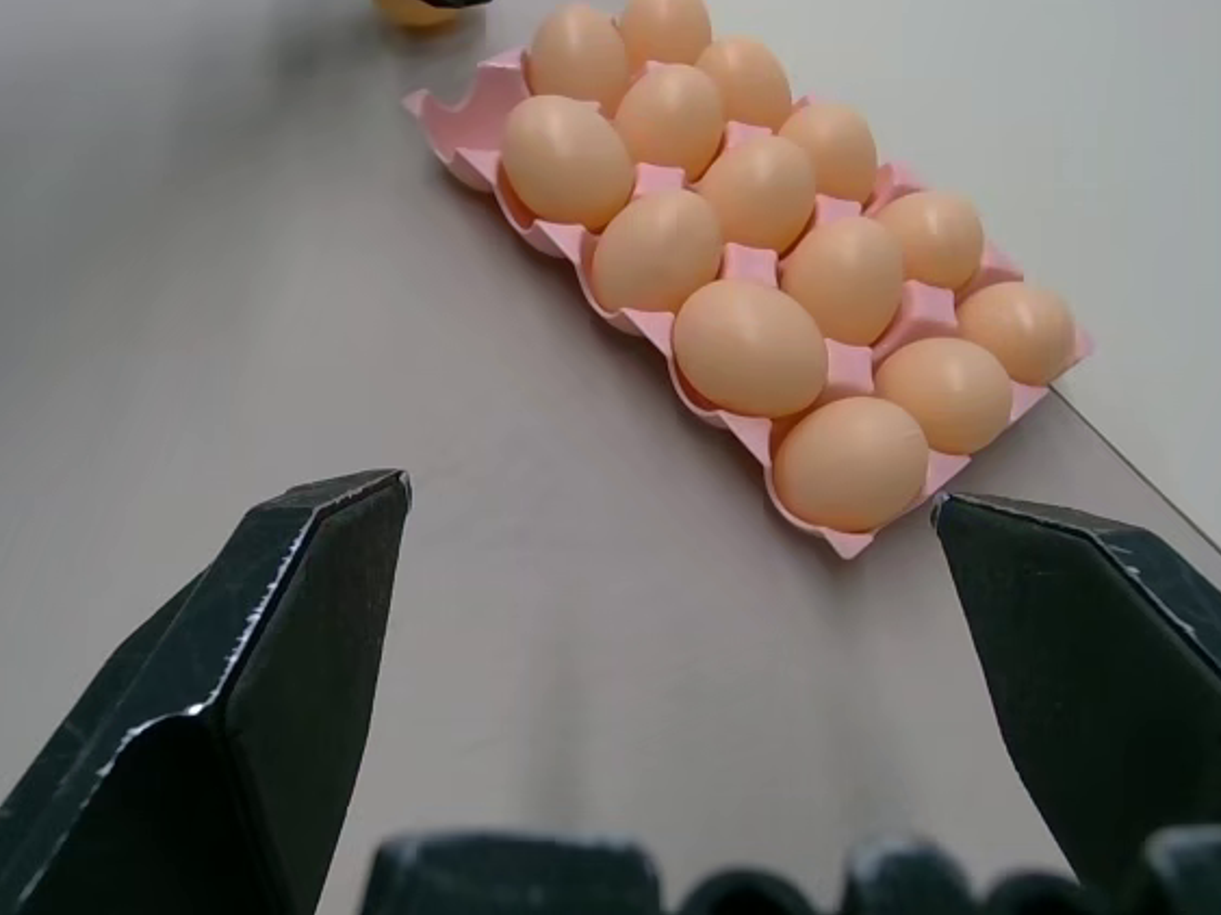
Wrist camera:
Since the corner egg near (656, 254) won't move, the pink egg carton near (463, 133) must go to the right in the image to meet it.
For the tan egg near (564, 157) to end up where the corner egg near (656, 254) is, the camera-frame move is 2.9 cm to the right, 3.5 cm down and 1.3 cm back.
